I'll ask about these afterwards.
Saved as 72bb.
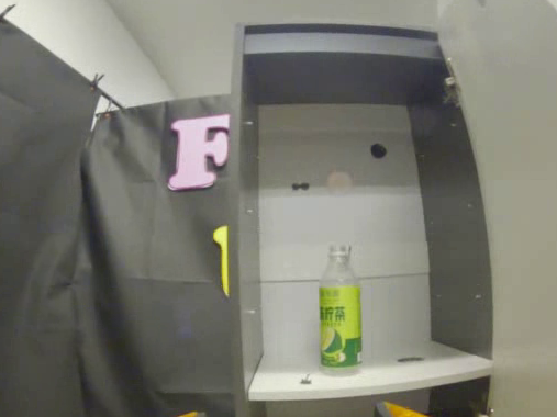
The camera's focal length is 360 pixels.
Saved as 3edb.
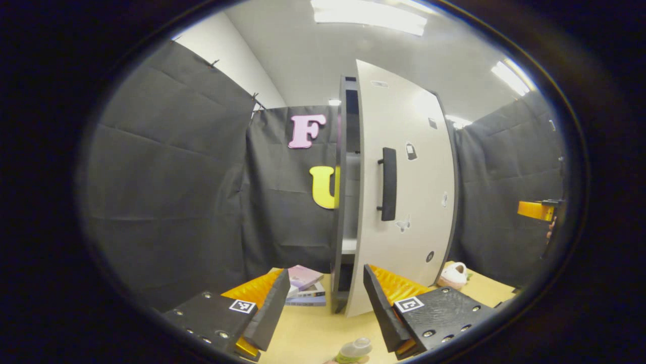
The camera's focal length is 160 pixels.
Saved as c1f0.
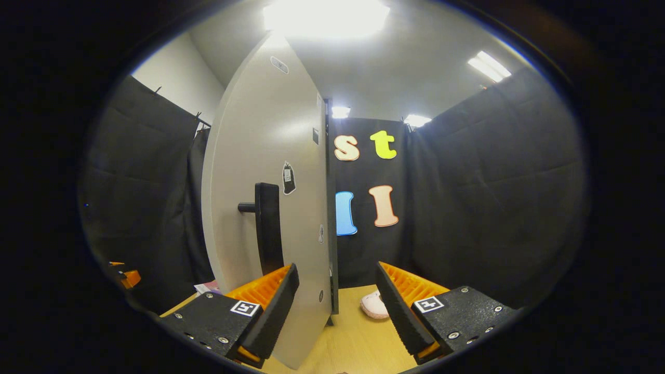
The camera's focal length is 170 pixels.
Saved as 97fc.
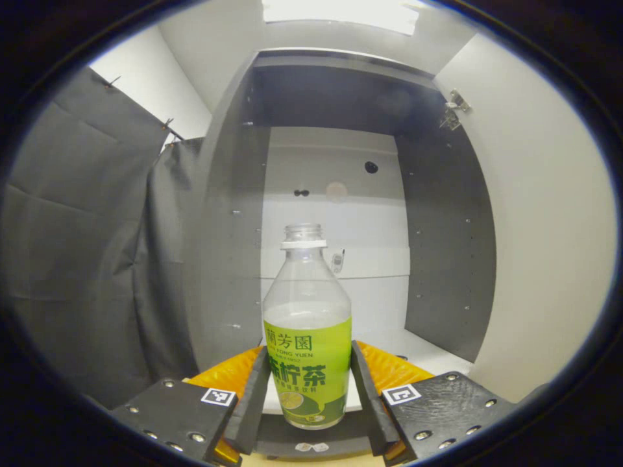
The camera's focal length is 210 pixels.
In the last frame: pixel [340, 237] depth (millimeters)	501
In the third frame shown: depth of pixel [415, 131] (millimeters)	1125
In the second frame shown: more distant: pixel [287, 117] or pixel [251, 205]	pixel [287, 117]
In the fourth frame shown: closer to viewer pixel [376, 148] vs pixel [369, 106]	pixel [369, 106]
